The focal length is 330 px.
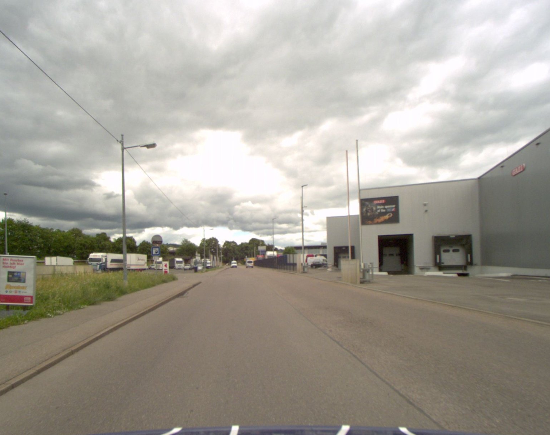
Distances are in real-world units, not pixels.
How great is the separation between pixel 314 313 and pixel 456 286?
10858 mm

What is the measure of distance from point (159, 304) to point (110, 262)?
5534 cm

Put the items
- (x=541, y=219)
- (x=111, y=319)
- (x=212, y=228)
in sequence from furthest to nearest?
1. (x=212, y=228)
2. (x=541, y=219)
3. (x=111, y=319)

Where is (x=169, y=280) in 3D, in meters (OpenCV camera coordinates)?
(-7.68, 4.47, 22.24)

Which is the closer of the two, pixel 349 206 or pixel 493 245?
pixel 349 206

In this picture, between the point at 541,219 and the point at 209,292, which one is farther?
the point at 541,219

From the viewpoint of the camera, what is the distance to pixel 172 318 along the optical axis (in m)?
9.47

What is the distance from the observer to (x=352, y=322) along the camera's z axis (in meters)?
8.61

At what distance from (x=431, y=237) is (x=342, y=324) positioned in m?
32.7

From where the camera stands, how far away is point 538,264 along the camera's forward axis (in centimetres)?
2496

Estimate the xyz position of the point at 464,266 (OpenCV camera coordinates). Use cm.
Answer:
(1942, 540, 3637)

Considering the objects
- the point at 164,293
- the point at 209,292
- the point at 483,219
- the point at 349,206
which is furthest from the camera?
the point at 483,219

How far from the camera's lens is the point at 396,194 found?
39039 mm

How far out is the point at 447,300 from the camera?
475 inches

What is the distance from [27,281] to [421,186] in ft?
125

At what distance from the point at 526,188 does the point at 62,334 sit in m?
31.2

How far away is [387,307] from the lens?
35.7 ft

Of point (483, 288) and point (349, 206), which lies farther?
point (349, 206)

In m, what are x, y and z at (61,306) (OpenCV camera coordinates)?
(-6.54, 2.67, 8.94)

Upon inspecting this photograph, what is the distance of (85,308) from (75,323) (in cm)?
251

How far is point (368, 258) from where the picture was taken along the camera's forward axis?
38.8m

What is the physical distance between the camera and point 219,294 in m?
16.4

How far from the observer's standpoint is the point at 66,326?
24.4ft
